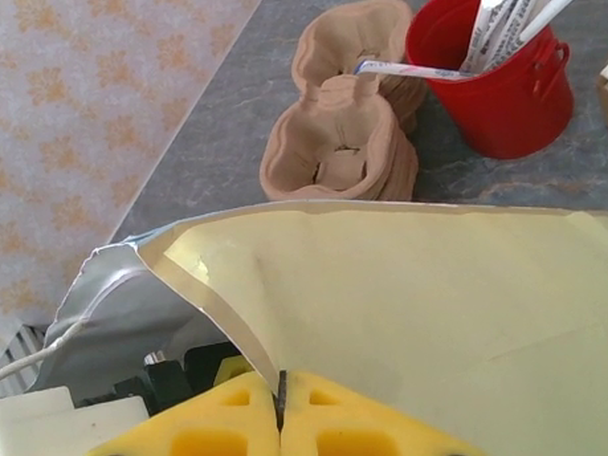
Which is further off, pixel [3, 28] or pixel [28, 436]?
Pixel [3, 28]

In terms of distance to the camera, which is greater: pixel [211, 359] or pixel [64, 175]?
Pixel [64, 175]

Estimate the real-world distance between pixel [64, 175] and pixel [3, 28]. In cm, please.
Roughly 20.9 cm

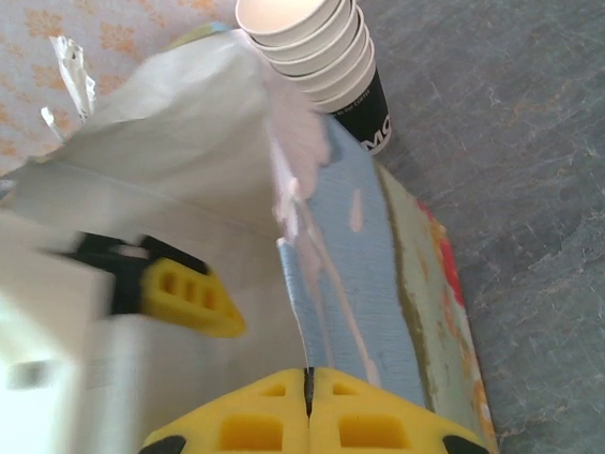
Which is further off, pixel [336, 10] or pixel [372, 27]?
Pixel [372, 27]

In terms of distance to the camera, which is greater: pixel [427, 445] or pixel [540, 273]?
Pixel [540, 273]

Estimate the real-world distance between pixel [427, 445] and pixel [222, 412]. In cm, please.
Roughly 3.4 cm

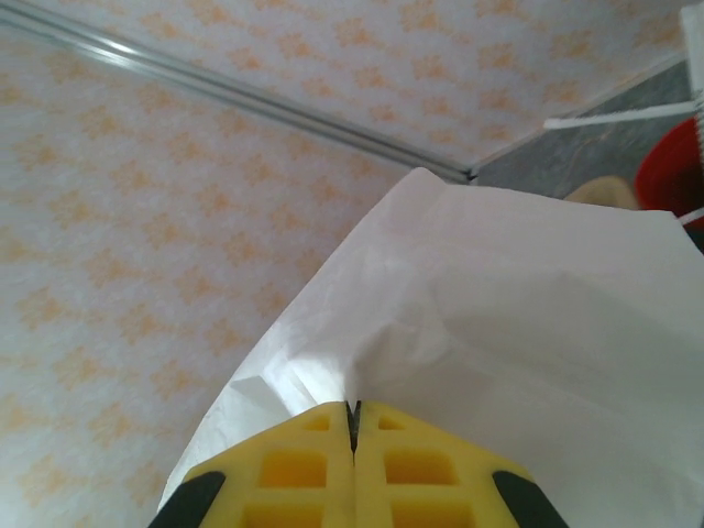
Which is further off, pixel [292, 227] or pixel [611, 311]?
Pixel [292, 227]

Estimate the real-world distance between pixel [157, 471] and pixel [646, 177]. In cm, please.
Roughly 70.4 cm

